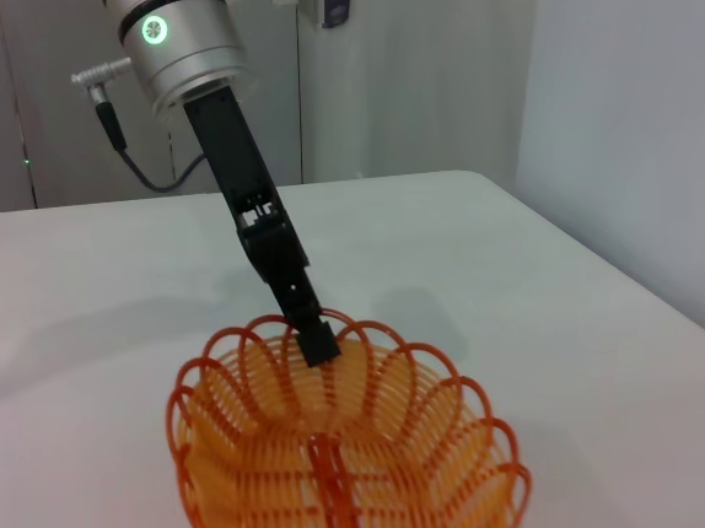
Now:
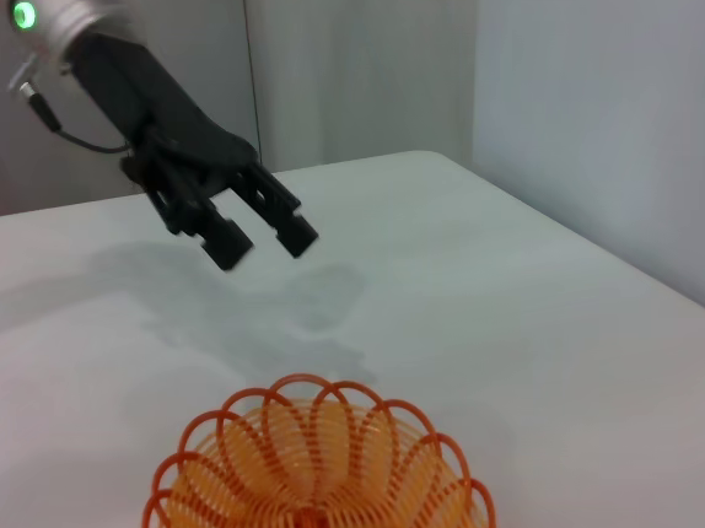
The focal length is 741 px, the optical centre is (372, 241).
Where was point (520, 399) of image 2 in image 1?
[547, 447]
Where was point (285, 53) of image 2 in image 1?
[334, 61]
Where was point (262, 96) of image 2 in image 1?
[307, 102]
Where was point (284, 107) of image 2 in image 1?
[328, 115]
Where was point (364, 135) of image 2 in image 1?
[406, 150]
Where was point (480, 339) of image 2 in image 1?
[509, 377]
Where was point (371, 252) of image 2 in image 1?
[402, 273]
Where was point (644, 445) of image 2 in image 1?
[678, 511]
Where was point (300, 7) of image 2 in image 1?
[352, 17]
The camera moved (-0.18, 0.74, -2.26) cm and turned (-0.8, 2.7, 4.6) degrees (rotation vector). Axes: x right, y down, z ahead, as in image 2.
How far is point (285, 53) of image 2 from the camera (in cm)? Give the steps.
In image 1: (334, 61)
Lens distortion: small
Without the rotation = (334, 61) rotated by (0.8, -2.7, -4.6) degrees = (284, 54)
Shift in x = 284 - 285 = -1 px, too small to triangulate
Estimated depth: about 176.2 cm
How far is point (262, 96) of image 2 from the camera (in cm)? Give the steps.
In image 1: (307, 102)
Lens distortion: small
Without the rotation = (307, 102) rotated by (0.8, -2.7, -4.6) degrees = (260, 98)
Shift in x = 260 - 262 = -2 px, too small to triangulate
Estimated depth: about 202.1 cm
